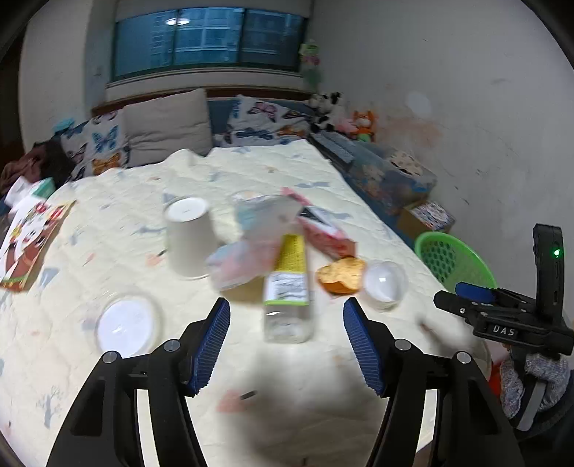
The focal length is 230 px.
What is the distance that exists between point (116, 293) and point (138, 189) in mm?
264

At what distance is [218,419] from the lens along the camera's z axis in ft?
0.46

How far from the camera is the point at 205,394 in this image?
0.510 feet

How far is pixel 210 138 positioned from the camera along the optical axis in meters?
1.40

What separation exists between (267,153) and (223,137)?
106.7cm

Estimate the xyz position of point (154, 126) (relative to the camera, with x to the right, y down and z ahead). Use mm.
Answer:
(-856, -711, 1168)

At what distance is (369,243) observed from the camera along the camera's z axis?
35.6 centimetres

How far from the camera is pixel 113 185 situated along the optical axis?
15.72 inches

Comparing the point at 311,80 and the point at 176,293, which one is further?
the point at 311,80

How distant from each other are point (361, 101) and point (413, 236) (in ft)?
3.59

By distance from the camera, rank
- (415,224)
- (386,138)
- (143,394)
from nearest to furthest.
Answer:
(143,394)
(415,224)
(386,138)

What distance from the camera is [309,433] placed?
138 mm

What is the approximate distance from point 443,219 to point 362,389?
3.392 feet

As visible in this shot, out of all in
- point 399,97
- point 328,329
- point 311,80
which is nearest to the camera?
point 328,329

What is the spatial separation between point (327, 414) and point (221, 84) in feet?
7.87

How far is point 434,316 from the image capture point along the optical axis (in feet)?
0.83

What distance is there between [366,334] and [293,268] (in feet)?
0.46

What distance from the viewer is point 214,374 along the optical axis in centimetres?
17.3

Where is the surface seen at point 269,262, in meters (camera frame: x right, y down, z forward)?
(-0.016, 0.026, 0.202)

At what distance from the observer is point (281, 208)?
20.9cm

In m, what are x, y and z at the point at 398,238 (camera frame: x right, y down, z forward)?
(0.205, 0.008, 0.379)

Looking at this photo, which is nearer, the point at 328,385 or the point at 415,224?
the point at 328,385

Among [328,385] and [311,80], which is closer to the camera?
[328,385]
